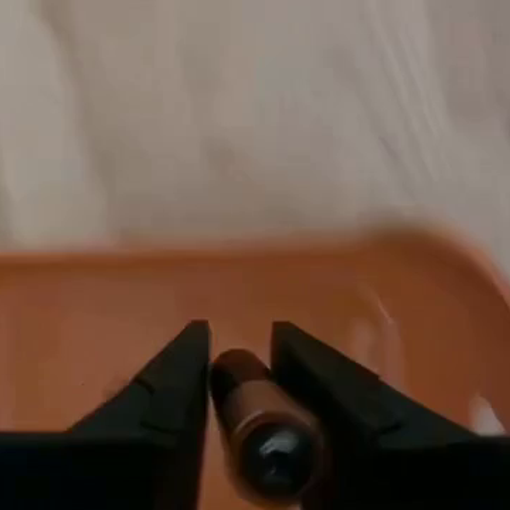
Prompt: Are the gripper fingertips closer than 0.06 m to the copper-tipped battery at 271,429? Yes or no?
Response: Yes.

